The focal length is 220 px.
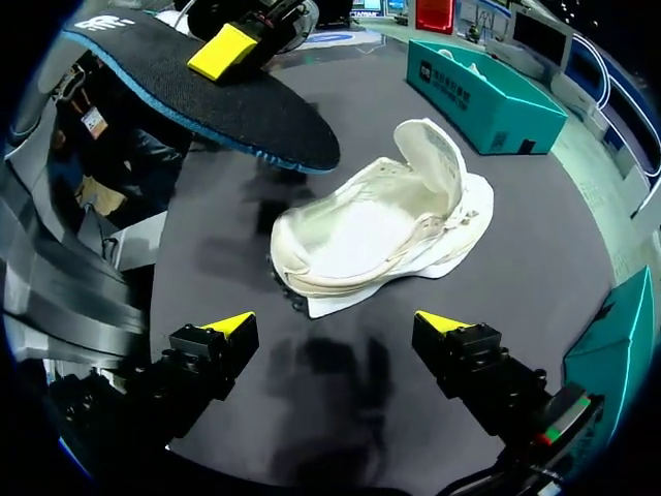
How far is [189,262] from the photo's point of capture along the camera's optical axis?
27.4 centimetres

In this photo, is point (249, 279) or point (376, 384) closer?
point (376, 384)

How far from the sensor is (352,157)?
346 mm

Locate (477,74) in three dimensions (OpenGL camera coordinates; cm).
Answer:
(26.2, 29.9, -25.2)

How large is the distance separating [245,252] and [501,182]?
1.448 ft

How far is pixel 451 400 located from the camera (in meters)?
0.169

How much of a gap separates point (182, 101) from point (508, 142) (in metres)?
0.496

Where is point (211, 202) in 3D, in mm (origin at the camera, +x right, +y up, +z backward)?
(-210, 60, -327)

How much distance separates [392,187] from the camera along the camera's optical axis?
8.35 inches

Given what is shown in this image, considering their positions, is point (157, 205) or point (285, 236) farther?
point (157, 205)

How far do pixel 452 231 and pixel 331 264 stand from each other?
0.132 metres

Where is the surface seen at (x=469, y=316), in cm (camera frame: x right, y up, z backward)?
(16.1, -9.5, -21.4)

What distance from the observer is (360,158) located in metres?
0.344

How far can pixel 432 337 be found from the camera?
0.092 m

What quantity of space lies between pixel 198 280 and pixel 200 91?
0.857 feet

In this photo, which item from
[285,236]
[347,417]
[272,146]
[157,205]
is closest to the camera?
[272,146]

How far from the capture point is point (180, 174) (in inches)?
14.92

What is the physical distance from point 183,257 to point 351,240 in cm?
26.4

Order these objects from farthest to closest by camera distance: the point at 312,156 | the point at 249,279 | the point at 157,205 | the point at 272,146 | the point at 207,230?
the point at 157,205, the point at 207,230, the point at 249,279, the point at 312,156, the point at 272,146

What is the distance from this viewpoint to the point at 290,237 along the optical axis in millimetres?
150

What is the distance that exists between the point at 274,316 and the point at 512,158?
1.756 ft

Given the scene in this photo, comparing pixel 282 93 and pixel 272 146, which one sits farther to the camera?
pixel 282 93

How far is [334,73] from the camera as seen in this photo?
557 mm
